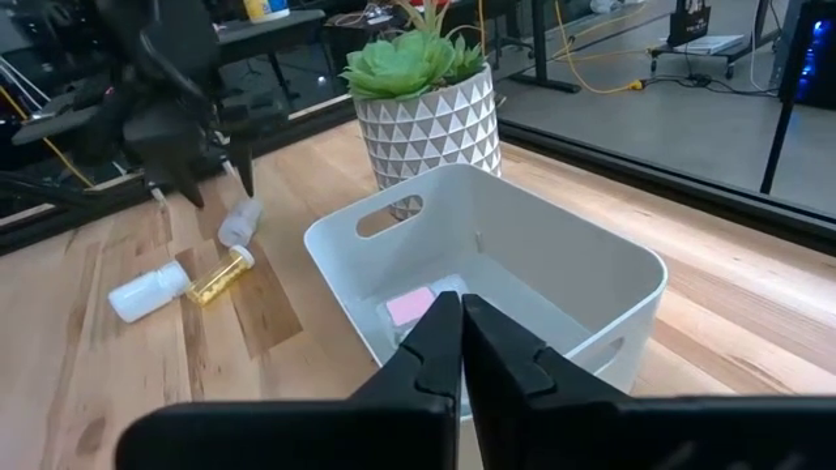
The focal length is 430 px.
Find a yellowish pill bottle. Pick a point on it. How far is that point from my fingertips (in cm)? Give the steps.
Where the fingertips would meet: pixel (464, 307), depth ≈ 10.9 cm
Yellowish pill bottle: pixel (237, 261), depth ≈ 40.9 cm
Forward = object depth - fingertip depth = 40.9 - 10.9 = 30.0 cm
Right of the fingertips ≈ -19.1 cm
Down from the fingertips ≈ 0.7 cm
Total distance = sqrt(forward^2 + right^2 + down^2) = sqrt(30.0^2 + (-19.1)^2 + 0.7^2) = 35.6 cm
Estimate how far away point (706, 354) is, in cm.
24.8
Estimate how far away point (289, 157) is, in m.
0.663
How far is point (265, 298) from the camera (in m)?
0.375
